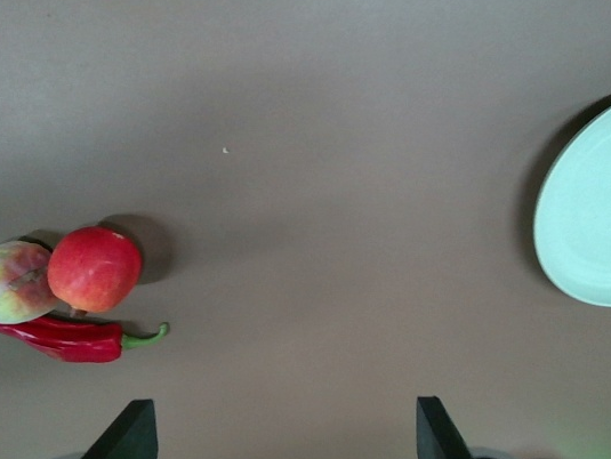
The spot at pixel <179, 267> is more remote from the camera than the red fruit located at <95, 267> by 7.1 cm.
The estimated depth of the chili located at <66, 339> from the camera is 45.8 cm.
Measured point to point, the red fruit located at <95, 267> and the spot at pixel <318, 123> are 23.4 cm apart.
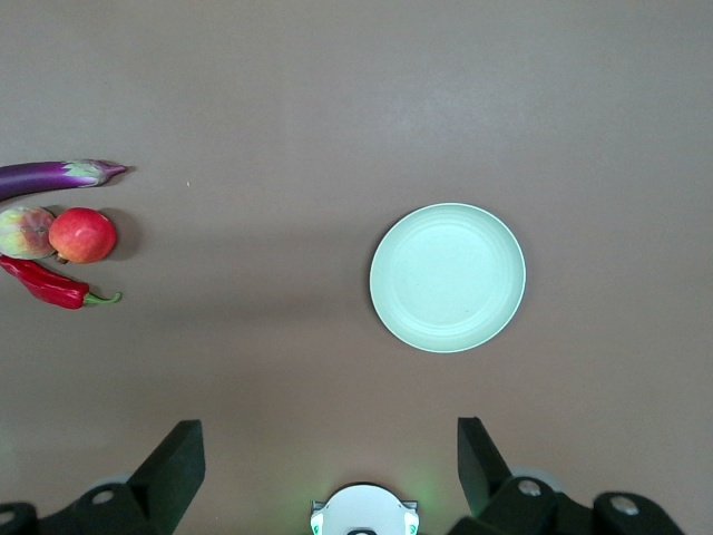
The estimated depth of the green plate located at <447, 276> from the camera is 64.3 cm.
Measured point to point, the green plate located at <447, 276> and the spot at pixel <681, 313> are 36.5 cm apart.
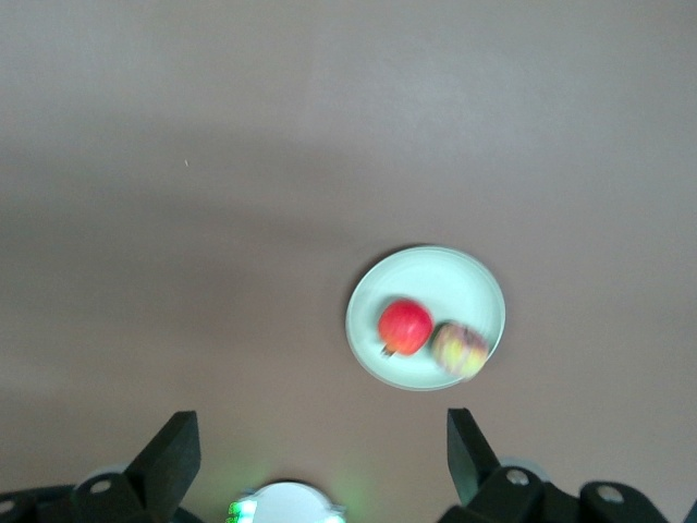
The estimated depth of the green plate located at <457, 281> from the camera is 61.5 cm.
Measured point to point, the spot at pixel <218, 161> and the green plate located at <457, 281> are 37.9 cm apart.
